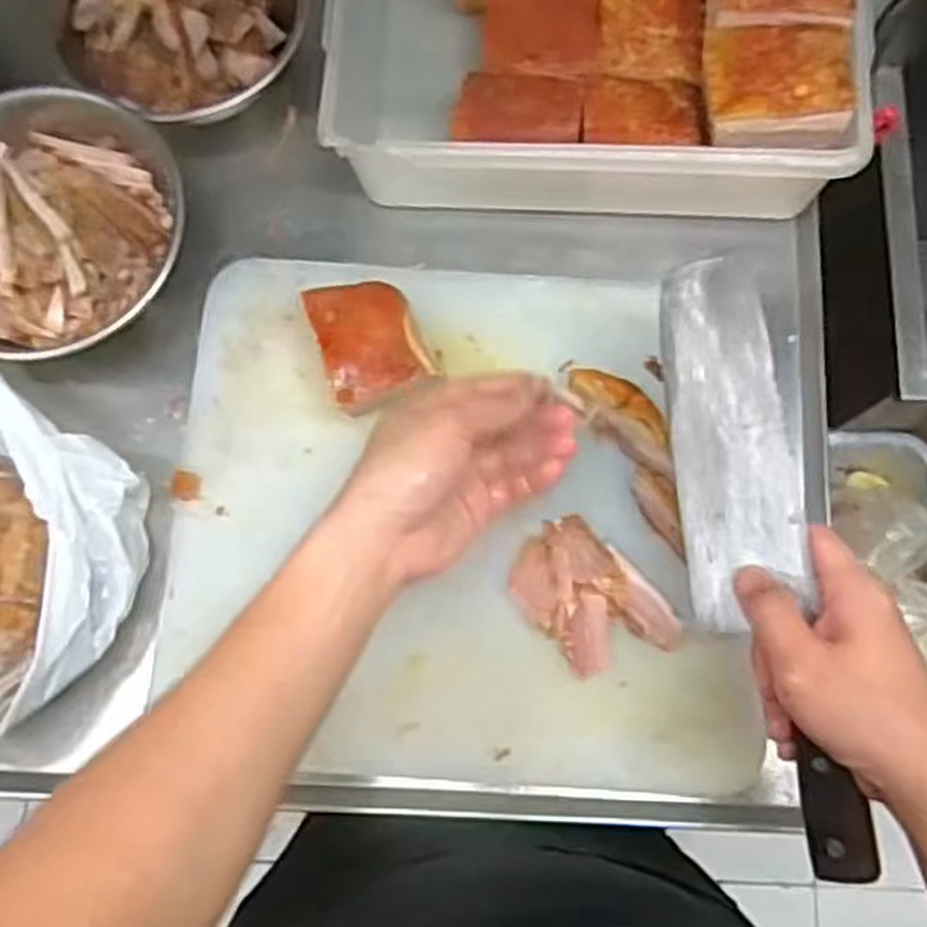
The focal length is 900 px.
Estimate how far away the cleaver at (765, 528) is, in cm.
47.9
